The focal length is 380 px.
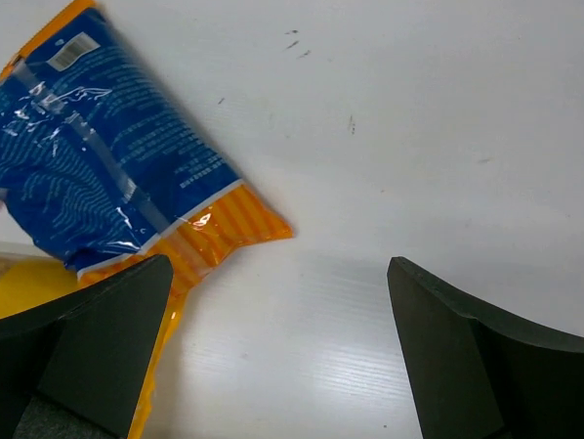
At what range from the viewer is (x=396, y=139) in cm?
33.3

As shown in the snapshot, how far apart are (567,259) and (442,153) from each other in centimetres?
14.4

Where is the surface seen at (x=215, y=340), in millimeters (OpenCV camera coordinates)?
(-69, 108, 343)

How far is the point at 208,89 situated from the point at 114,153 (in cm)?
10.4

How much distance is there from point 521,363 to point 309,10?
33.9 cm

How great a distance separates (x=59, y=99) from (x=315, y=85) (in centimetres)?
20.4

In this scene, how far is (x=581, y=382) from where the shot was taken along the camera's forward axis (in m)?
0.051

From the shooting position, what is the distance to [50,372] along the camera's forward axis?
7.8 centimetres

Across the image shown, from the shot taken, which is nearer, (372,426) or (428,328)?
(428,328)

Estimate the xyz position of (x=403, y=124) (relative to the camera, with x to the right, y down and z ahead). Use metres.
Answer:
(0.097, -0.083, 0.332)

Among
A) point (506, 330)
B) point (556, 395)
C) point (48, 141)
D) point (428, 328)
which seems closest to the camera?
point (556, 395)

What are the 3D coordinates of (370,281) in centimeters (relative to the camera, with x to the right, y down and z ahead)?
(6.9, 5.4, 33.8)

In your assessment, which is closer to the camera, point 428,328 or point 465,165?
point 428,328

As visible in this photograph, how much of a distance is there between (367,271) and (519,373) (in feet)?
0.905

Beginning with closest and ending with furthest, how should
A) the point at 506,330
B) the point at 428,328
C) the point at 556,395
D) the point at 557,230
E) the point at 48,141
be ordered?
the point at 556,395 < the point at 506,330 < the point at 428,328 < the point at 48,141 < the point at 557,230

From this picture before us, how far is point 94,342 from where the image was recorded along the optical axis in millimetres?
95

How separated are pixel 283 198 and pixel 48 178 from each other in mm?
185

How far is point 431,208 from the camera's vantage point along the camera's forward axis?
0.334 m

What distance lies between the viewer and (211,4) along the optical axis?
334mm

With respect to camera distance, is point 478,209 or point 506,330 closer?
point 506,330

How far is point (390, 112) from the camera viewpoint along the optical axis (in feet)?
1.091

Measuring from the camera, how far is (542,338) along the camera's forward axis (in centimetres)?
7.1

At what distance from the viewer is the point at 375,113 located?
333mm
